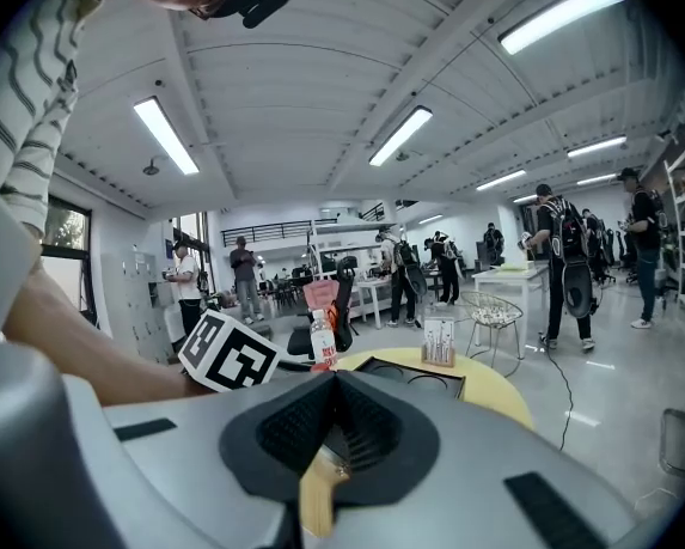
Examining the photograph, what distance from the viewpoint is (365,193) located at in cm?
393.0

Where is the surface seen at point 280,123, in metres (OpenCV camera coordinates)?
(-0.739, -1.825, 1.771)

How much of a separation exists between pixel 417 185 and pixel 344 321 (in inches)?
161.26

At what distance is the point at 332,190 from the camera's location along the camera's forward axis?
350.4 cm

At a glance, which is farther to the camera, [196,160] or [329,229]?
[329,229]

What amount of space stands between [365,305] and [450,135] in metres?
3.25

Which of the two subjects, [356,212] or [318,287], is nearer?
[318,287]

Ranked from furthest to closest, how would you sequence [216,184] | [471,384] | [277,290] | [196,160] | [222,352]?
[277,290], [216,184], [196,160], [471,384], [222,352]

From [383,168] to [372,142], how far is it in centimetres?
99.2

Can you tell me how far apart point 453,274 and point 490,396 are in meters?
3.48

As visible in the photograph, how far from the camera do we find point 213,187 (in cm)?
267.0

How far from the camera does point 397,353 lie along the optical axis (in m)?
0.59

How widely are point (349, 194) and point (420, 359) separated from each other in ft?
12.75

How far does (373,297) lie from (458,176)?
3.65 m

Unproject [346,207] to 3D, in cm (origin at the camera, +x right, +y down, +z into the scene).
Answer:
(10.6, -196.3, 513.8)

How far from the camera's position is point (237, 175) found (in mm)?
2593

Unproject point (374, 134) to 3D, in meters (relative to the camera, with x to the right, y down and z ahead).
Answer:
(0.416, -1.811, 2.007)

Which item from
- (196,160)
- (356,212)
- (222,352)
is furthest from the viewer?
(356,212)

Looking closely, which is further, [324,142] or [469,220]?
[469,220]

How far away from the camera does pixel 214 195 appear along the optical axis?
9.577ft

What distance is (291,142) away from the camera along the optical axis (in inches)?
85.51

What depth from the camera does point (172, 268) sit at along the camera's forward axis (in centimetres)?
339.5

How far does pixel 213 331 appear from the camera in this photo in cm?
14.5
